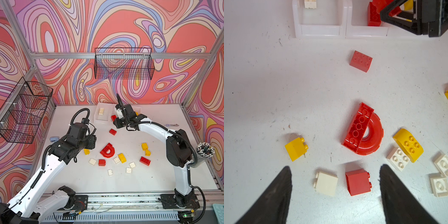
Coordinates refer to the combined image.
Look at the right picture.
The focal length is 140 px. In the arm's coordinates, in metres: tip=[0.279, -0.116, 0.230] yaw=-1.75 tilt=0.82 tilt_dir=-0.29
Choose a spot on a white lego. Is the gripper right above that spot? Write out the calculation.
White lego: pixel (327, 184)
Spot straight below the gripper: (321, 157)
Gap right in the image ≈ 0.011 m
Gap up in the image ≈ -0.044 m
Image right, in the arm's axes = (cos(yaw), sin(yaw)) = (cos(-1.75), sin(-1.75)) = (-0.178, -0.984)
Image up, in the arm's axes = (-sin(yaw), cos(yaw)) = (0.984, -0.178)
Move = gap right × image right + gap up × image up = 0.011 × (-0.178, -0.984) + (-0.044) × (0.984, -0.178) = (-0.045, -0.003) m
New position = tip + move = (0.279, -0.116) + (-0.045, -0.003) = (0.234, -0.119) m
Length of the move = √((-0.045)² + (-0.003)²) = 0.045 m
Lined up (within 0.02 m)? 0.045 ≥ 0.02, so no
